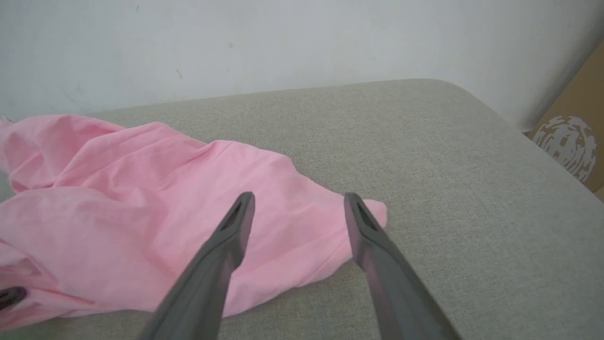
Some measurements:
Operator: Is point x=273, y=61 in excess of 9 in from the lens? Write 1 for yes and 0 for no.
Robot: 1
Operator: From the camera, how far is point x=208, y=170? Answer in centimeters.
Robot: about 21.3 cm
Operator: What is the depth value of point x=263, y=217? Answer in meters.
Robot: about 0.171 m
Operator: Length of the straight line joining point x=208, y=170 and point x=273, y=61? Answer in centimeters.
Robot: about 38.4 cm
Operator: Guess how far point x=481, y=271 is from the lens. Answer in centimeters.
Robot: about 18.4 cm
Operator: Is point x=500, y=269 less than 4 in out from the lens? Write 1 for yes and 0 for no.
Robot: 0
